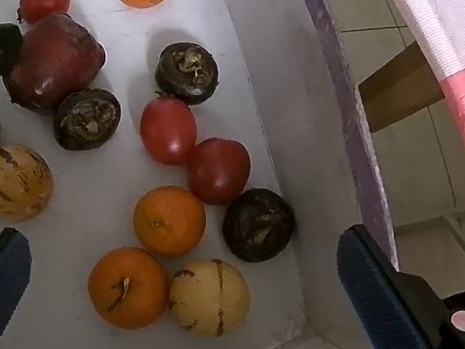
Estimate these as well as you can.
Q: Would a 90 millimetres slot accommodate the orange at x=169, y=218 widthwise?
(A) Yes
(B) No
A: A
Q: 20 millimetres wide hole, the tomato at x=169, y=132 pass or not
(A) No
(B) Yes
A: A
Q: How far away from the viewer does the orange at x=169, y=218 sit?
(A) 230 millimetres
(B) 150 millimetres
(C) 98 millimetres
A: A
